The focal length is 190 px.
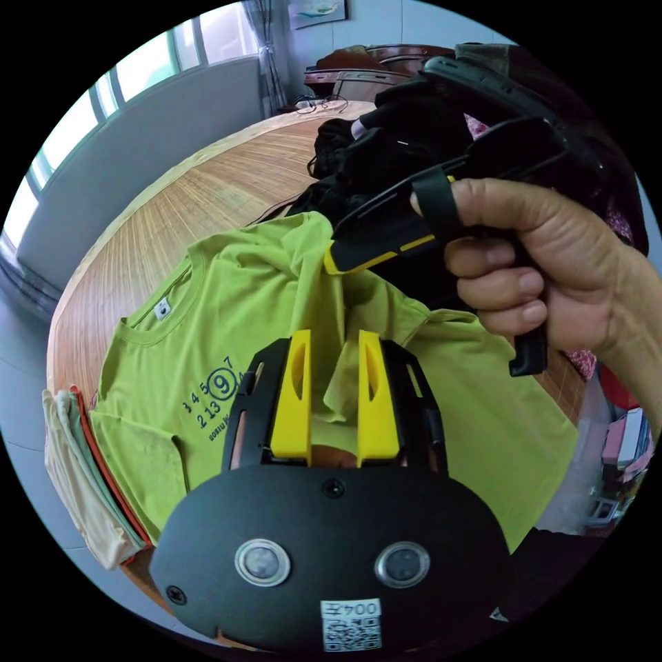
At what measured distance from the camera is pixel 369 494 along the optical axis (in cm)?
4.3

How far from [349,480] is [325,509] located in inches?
0.43

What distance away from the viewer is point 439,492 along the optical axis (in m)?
0.042

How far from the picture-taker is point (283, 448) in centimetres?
6.0

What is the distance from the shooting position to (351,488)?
4.5cm

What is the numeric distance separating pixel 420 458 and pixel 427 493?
0.016m

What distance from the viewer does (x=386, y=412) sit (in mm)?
73

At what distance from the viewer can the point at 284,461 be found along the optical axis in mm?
59

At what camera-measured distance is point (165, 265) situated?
0.914ft

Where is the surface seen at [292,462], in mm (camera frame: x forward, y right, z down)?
(59, -15, 45)

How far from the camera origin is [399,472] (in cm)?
4.8

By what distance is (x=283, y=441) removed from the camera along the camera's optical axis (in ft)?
0.204

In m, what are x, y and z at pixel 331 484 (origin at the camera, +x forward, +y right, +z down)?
(0.047, -0.001, 0.043)

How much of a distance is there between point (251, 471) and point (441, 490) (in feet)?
0.191

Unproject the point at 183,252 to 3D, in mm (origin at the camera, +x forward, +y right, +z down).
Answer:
(259, -262, -145)
